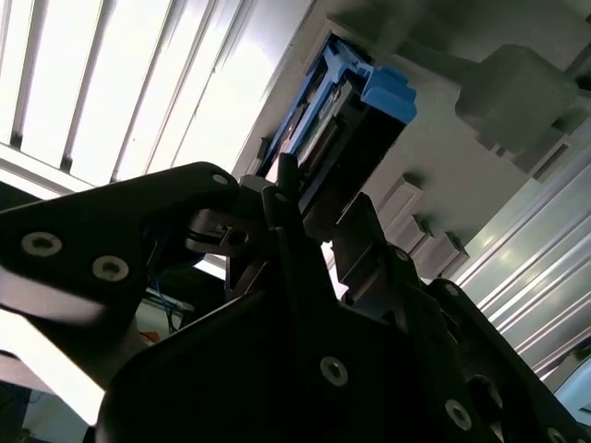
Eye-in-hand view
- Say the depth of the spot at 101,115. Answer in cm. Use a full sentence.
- The range from the camera to the spot at 101,115 is 27.4 cm.
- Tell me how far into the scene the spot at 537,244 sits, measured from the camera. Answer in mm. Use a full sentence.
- The spot at 537,244 has a depth from the camera of 318 mm.
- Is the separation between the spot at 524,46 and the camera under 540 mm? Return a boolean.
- true
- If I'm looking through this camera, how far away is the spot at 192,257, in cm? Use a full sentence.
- Seen from the camera, the spot at 192,257 lies at a depth of 11.3 cm.
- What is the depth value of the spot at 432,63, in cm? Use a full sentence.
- Along the camera's viewing axis, the spot at 432,63 is 24.2 cm out.
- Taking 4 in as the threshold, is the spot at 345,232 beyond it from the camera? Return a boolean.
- true
